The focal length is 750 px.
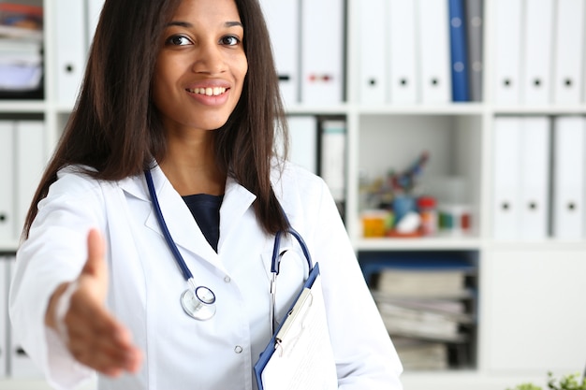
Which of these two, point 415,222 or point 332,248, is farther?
point 415,222

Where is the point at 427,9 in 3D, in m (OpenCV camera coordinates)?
(0.42, -0.58, 2.35)

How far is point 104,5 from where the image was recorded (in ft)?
3.95

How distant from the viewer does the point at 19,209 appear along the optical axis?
2340 mm

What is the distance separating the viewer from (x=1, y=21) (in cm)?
229

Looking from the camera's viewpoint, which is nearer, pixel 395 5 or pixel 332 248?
pixel 332 248

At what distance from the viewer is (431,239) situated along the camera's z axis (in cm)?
246

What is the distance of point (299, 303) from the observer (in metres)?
1.14

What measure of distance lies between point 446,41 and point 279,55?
530 mm

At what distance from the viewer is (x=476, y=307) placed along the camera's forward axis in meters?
2.49

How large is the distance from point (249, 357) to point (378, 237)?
138 cm

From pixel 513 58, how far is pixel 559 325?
88 cm

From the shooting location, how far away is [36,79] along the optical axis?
2348 millimetres

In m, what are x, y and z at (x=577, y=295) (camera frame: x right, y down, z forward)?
(0.93, 0.33, 2.47)

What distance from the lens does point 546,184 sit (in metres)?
2.43

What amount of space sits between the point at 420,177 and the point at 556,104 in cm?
53

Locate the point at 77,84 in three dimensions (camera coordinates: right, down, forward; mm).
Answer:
(-669, -343, 2342)

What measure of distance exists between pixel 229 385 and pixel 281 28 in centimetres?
142

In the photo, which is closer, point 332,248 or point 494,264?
point 332,248

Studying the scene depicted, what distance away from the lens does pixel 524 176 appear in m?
2.42

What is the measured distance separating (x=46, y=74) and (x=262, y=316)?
145 cm
